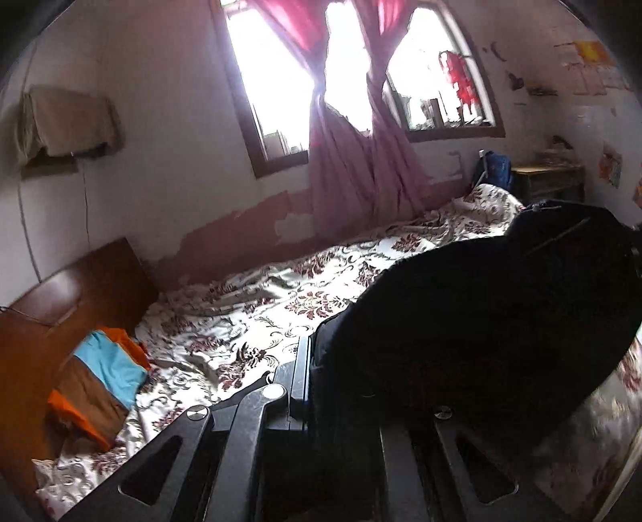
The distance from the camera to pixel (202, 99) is 961 millimeters.
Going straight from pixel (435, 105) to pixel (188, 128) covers 1452 millimeters.
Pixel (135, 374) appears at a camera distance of 656 millimeters.
